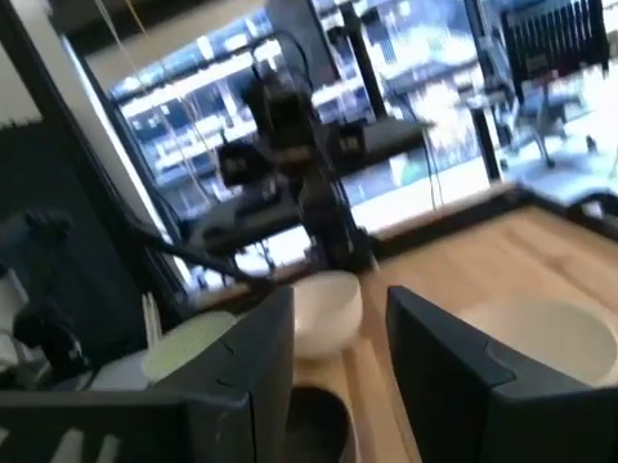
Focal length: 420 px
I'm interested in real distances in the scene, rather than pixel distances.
range point (595, 362) to point (223, 167) ... 44.1 centimeters
point (419, 45) camera depth ... 356.2 centimeters
shallower of point (23, 302) and point (323, 162) ... point (323, 162)
point (428, 435) distance to camera ... 8.0 centimeters
d(point (323, 162), point (428, 435)) ... 46.9 centimeters
point (346, 36) distance from lens ... 142.8 centimeters
point (223, 167) distance from lens ... 53.3 centimeters
depth reading for point (595, 362) ... 36.2 centimeters
